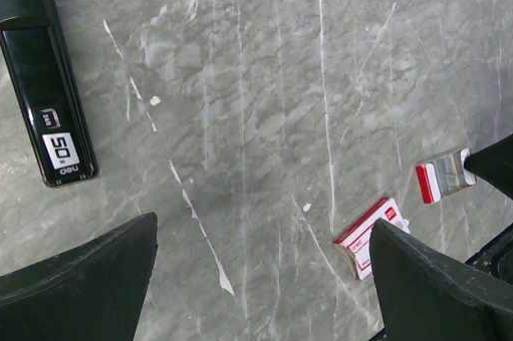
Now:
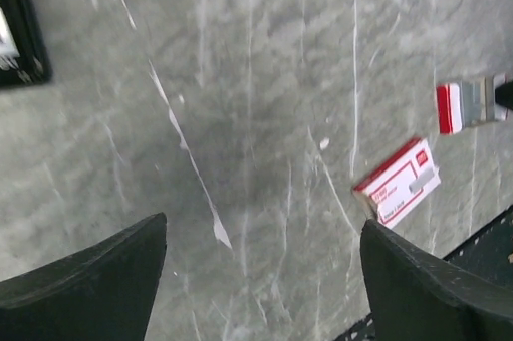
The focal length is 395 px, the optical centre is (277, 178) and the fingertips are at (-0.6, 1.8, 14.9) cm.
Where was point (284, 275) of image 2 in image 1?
[279, 317]
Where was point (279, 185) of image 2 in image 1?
[271, 242]
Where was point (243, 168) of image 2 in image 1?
[241, 231]
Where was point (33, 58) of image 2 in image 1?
[88, 163]
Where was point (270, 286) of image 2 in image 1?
[268, 326]
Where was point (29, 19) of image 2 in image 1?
[85, 134]
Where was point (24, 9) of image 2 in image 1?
[82, 128]
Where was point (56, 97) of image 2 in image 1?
[101, 186]
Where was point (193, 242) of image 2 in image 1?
[203, 291]
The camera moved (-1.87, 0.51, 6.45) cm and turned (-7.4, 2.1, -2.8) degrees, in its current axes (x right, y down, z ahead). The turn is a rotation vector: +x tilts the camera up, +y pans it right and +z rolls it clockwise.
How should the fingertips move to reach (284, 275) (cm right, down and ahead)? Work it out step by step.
Same point in image 1: (279, 317)
Lens distortion: small
With the camera's turn undone = (279, 317) rotated by (7.4, -2.1, 2.8) degrees = (259, 262)
Parallax in x = 259 - 284 = -25 px
Pixels from centre = 259 - 277 = -18 px
Depth = (focal length * move right - pixels from centre * move ahead) / parallax = (395 * (-1.87) - (-18) * 6.45) / (-25) = (-738.65 - (-116.1)) / (-25) = -622.55 / (-25) = 24.9 cm
Right of the camera = (x - centre x) * depth / focal length = (284 - 277) * 24.9 / 395 = 0.4 cm
Down from the camera = (y - centre y) * depth / focal length = (275 - 178) * 24.9 / 395 = 6.1 cm
From the fingertips = (right, down, depth) - fingertips = (0.4, 6.1, 24.9) - (-0.6, 1.8, 14.9) = (1.0, 4.3, 10.0) cm
Between the fingers? no
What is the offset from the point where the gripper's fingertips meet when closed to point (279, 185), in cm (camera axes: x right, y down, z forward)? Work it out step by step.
Same point in image 1: (271, 242)
Lens distortion: small
With the camera's turn undone = (271, 242) rotated by (7.4, -2.1, 2.8) degrees = (255, 190)
Parallax in x = 255 - 279 = -24 px
Pixels from centre = 255 - 277 = -22 px
Depth = (focal length * move right - pixels from centre * move ahead) / parallax = (395 * (-1.87) - (-22) * 6.45) / (-24) = (-738.65 - (-141.9)) / (-24) = -596.75 / (-24) = 24.9 cm
Right of the camera = (x - centre x) * depth / focal length = (279 - 277) * 24.9 / 395 = 0.1 cm
Down from the camera = (y - centre y) * depth / focal length = (185 - 178) * 24.9 / 395 = 0.4 cm
From the fingertips = (right, down, depth) - fingertips = (0.1, 0.4, 24.9) - (-0.6, 1.8, 14.9) = (0.7, -1.4, 10.0) cm
Between the fingers? no
